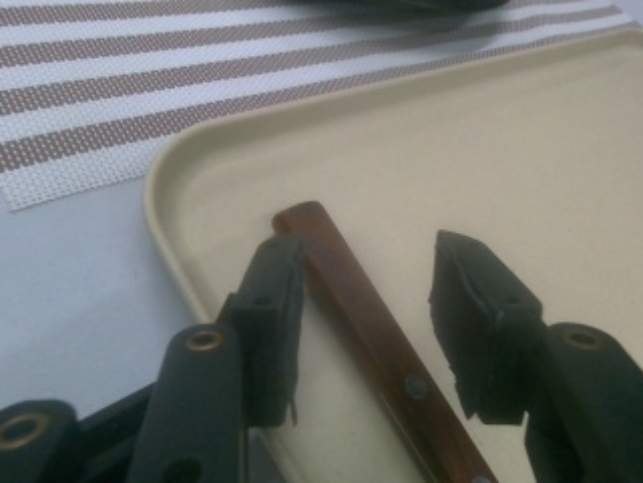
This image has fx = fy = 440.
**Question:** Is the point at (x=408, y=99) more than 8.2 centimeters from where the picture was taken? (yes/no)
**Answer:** yes

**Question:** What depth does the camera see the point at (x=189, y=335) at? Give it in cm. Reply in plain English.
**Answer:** The camera is separated from the point at (x=189, y=335) by 6.9 centimeters.

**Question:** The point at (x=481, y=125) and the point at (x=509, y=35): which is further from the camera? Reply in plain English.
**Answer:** Checking the point at (x=481, y=125) against the point at (x=509, y=35), the farther from the camera turns out to be the point at (x=509, y=35).

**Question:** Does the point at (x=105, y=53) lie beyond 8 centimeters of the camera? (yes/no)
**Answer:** yes

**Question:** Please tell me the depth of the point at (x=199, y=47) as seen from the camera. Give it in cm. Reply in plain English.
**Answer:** The point at (x=199, y=47) appears at a camera distance of 18.3 centimeters.

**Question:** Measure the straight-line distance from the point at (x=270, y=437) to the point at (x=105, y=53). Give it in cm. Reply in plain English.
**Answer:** The point at (x=105, y=53) lies at a distance from the point at (x=270, y=437) of about 15.6 centimeters.

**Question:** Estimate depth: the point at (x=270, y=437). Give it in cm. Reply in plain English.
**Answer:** The depth at the point at (x=270, y=437) is 8.1 centimeters.

